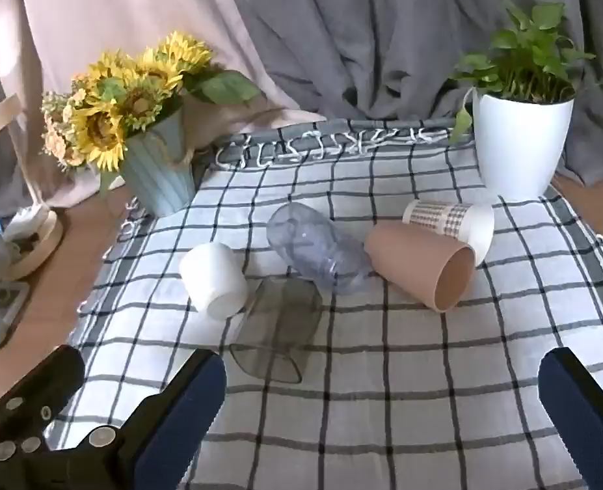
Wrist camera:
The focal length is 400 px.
how far away is the white plant pot near (520, 146) from the camera in this shot
In m, please.
0.441
Figure out the depth difference between the sunflower pot near (160, 176) and the closer point (330, 397)
In m, please.
0.248
Tell me how far into the scene the patterned white cup near (451, 222) sits, measured from the camera. In m, please.
0.412
